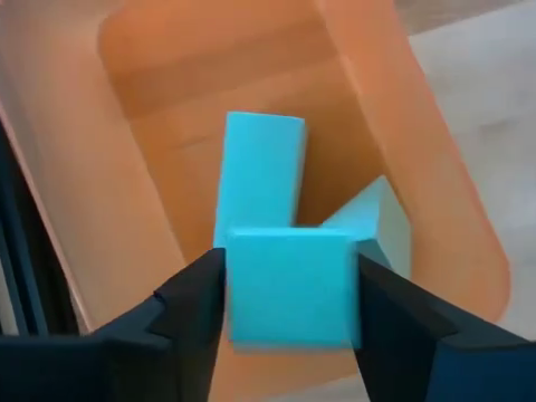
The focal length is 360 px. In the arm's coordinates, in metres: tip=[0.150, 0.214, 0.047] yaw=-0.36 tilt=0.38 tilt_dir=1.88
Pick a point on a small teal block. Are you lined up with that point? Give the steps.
Small teal block: pixel (292, 264)
Going straight down, the gripper lands at: (287, 267)
Offset right in the image ≈ 0.005 m
Offset up in the image ≈ 0.006 m
Image right, in the arm's axes = (cos(yaw), sin(yaw)) = (cos(-0.36), sin(-0.36)) = (0.936, -0.352)
Image up, in the arm's axes = (-sin(yaw), cos(yaw)) = (0.352, 0.936)
Move = offset right × image right + offset up × image up = 0.005 × (0.936, -0.352) + 0.006 × (0.352, 0.936) = (0.007, 0.004) m
Target = tip + move = (0.150, 0.214) + (0.007, 0.004) = (0.157, 0.218) m
Distance to move = √(0.007² + 0.004²) = 0.008 m
Lined up (within 0.02 m)? 0.008 < 0.02, so yes
